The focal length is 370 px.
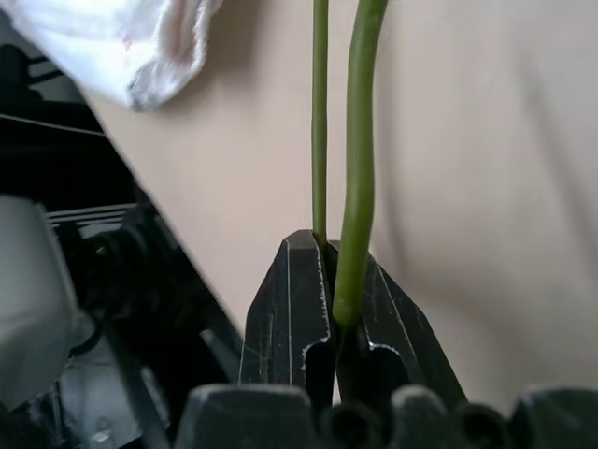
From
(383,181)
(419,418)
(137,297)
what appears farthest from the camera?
(137,297)

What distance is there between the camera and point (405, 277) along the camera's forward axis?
119 millimetres

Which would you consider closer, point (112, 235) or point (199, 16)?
point (199, 16)

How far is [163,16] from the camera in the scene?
0.152m

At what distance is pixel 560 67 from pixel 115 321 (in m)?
0.386

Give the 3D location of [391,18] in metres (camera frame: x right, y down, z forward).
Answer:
(0.029, -0.063, 0.111)

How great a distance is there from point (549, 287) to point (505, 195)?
26 millimetres

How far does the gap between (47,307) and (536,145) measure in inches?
12.65

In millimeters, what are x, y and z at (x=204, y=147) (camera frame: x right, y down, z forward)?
(-44, -38, 179)

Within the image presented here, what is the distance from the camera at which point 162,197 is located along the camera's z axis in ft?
0.713

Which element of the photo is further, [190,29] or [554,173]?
[190,29]

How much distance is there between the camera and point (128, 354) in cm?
34.4

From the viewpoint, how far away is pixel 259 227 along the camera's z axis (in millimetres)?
161

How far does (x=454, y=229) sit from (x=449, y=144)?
0.024 meters

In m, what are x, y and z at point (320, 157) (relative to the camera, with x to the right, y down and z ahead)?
(0.007, -0.019, 0.104)

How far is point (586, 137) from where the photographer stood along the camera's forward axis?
0.276ft

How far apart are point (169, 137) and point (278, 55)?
90 millimetres

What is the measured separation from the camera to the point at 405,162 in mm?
113

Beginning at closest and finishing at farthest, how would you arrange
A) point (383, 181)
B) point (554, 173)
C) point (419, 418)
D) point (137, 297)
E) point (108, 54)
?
point (419, 418) < point (554, 173) < point (383, 181) < point (108, 54) < point (137, 297)

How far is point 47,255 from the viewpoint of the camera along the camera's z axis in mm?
293

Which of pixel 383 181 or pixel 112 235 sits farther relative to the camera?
pixel 112 235

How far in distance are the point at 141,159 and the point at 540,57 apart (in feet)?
0.684

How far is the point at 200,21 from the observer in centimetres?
14.7
